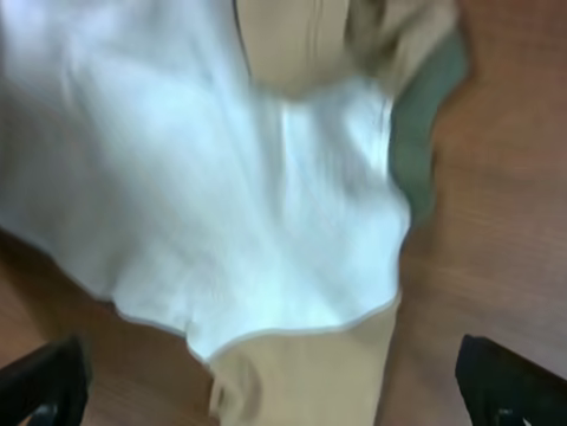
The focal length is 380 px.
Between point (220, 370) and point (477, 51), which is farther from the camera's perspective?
point (220, 370)

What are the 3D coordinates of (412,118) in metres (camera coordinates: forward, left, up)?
(0.157, -0.053, 0.039)

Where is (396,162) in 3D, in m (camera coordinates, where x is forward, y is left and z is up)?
(0.163, -0.048, 0.021)

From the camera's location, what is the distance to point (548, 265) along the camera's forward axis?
15.5 cm

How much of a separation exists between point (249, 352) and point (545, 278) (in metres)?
0.144

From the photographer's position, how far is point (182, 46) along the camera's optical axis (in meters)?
0.179

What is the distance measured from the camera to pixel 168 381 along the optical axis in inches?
9.11

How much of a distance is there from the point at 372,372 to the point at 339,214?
0.081 metres

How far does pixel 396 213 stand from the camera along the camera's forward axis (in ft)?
0.550

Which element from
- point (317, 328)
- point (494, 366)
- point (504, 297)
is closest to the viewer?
point (494, 366)

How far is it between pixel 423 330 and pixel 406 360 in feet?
0.058

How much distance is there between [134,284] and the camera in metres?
0.221

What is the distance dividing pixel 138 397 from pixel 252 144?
179 mm

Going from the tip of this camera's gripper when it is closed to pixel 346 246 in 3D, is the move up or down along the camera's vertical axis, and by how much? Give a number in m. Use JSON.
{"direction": "up", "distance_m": 0.019}

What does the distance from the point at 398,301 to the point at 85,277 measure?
182 millimetres

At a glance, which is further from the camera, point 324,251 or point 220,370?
point 220,370

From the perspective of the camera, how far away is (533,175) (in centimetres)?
14.9

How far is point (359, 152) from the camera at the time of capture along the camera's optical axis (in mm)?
166

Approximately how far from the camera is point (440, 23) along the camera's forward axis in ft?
0.479

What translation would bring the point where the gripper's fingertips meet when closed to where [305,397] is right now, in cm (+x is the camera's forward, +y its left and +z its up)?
(10.9, -1.2, -6.4)

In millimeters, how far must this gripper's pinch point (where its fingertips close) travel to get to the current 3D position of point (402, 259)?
95

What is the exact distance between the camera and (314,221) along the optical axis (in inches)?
7.08

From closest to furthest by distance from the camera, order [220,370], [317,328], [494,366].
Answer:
[494,366] → [317,328] → [220,370]

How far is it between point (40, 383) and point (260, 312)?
0.132 metres

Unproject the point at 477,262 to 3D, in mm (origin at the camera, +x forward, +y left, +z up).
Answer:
(162, -83, -21)

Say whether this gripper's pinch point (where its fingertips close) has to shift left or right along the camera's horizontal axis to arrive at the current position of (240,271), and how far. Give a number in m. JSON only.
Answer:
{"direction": "left", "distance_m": 0.022}

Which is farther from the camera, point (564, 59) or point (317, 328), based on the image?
point (317, 328)
